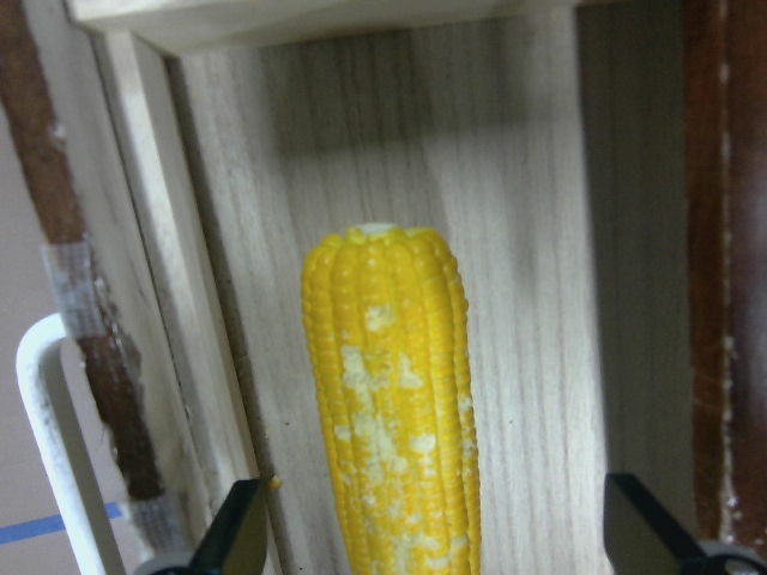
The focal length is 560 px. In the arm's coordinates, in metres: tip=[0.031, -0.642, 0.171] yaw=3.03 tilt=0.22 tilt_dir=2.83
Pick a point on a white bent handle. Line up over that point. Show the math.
White bent handle: at (43, 388)
Going straight down, the gripper lands at: (427, 484)
Error right in the image ≈ -0.106 m
Error up in the image ≈ 0.031 m
Image right, in the arm's axes = (cos(yaw), sin(yaw)) = (cos(3.03), sin(3.03)) = (-0.994, 0.111)
Image up, in the arm's axes = (-sin(yaw), cos(yaw)) = (-0.111, -0.994)
Move = error right × image right + error up × image up = -0.106 × (-0.994, 0.111) + 0.031 × (-0.111, -0.994) = (0.102, -0.043) m
New position = tip + move = (0.031, -0.642) + (0.102, -0.043) = (0.133, -0.685) m
Distance to move = √(0.102² + (-0.043)²) = 0.111 m
Lined up before moving (within 0.02 m)? 0.111 ≥ 0.02, so no
